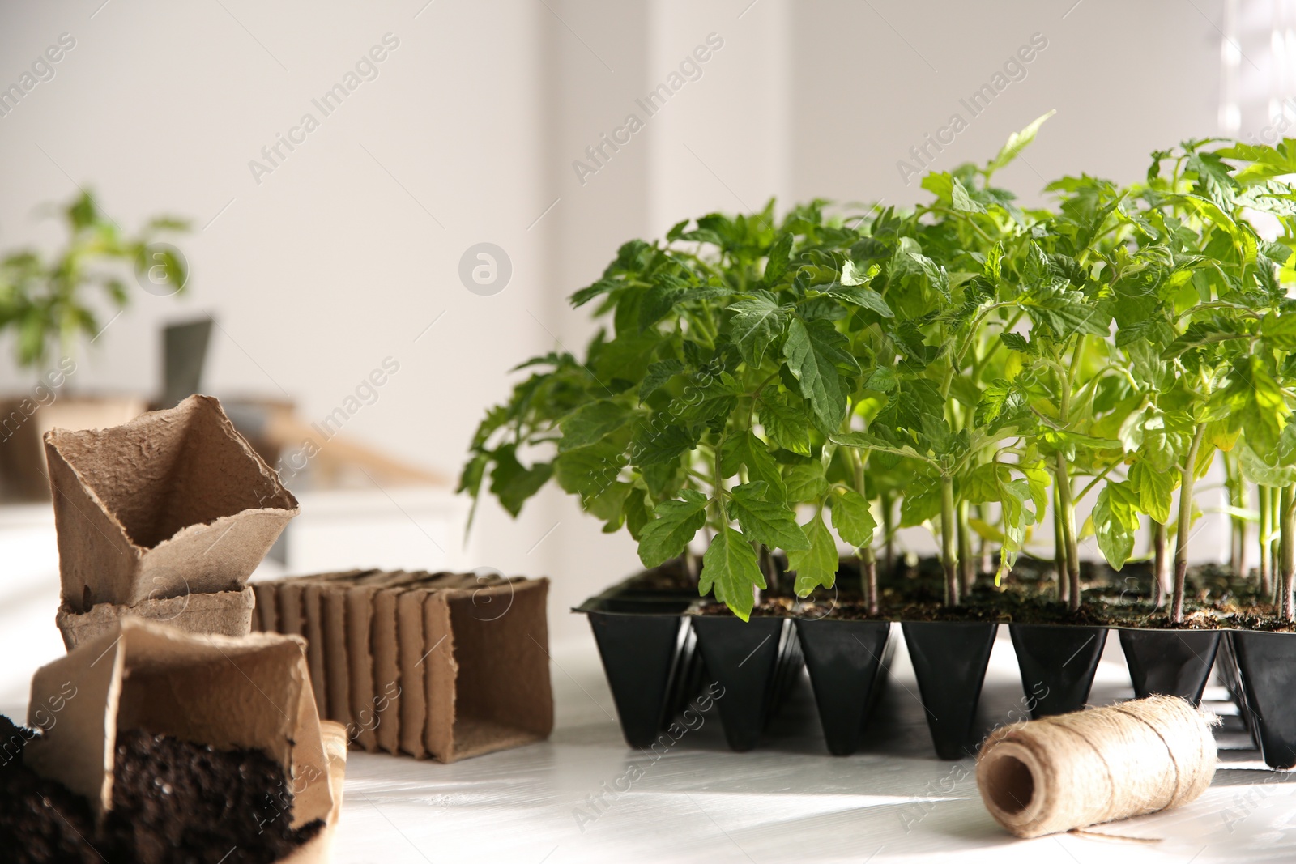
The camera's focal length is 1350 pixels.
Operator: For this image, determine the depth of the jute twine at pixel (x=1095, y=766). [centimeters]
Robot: Depth: 51.8 cm.
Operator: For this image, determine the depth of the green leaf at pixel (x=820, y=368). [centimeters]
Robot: Depth: 55.0 cm.
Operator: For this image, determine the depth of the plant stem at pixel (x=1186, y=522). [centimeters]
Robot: Depth: 61.7 cm.
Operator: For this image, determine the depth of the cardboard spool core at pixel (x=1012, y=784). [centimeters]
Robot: Depth: 53.6 cm.
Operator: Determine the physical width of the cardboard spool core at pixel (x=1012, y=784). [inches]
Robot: Maybe 1.3 in.
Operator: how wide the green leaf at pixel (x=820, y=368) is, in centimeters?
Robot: About 2.6 cm across.
